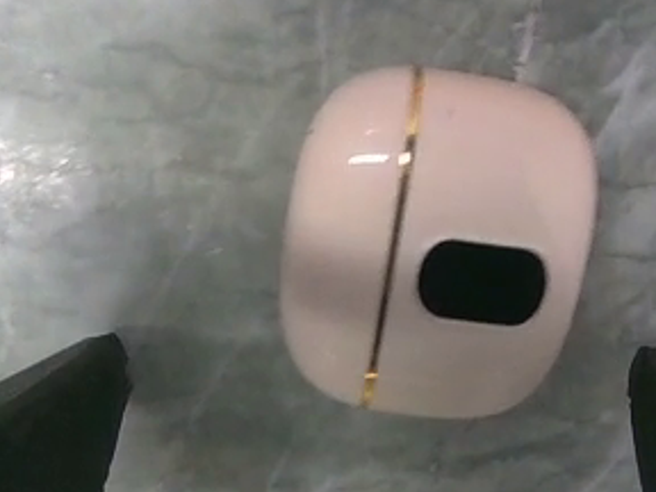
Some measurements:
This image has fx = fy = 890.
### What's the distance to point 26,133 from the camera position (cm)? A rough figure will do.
14 centimetres

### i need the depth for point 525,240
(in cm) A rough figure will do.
12 centimetres

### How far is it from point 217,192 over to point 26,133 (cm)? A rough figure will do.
3 centimetres

